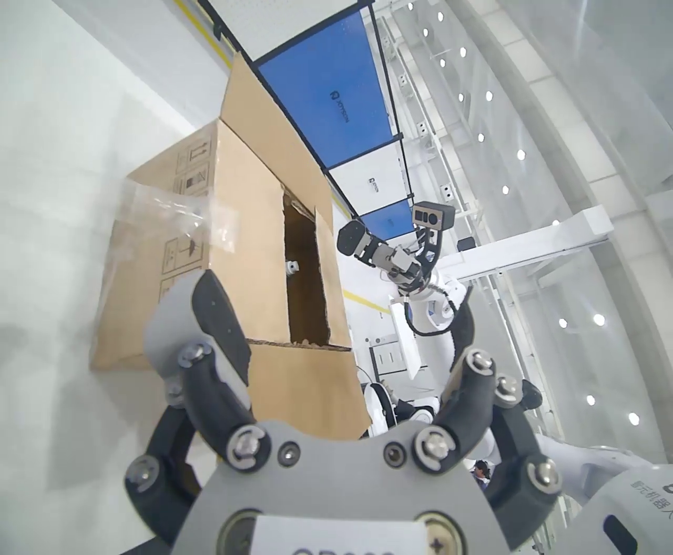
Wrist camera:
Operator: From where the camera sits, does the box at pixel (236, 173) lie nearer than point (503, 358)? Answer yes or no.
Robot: No
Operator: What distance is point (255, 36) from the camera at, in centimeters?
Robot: 183.7 centimeters
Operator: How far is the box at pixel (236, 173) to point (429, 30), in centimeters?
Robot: 848.3 centimeters
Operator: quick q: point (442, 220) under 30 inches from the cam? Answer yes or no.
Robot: Yes
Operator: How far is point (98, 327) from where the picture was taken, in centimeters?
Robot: 23.7 centimeters
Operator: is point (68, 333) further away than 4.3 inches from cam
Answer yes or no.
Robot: Yes
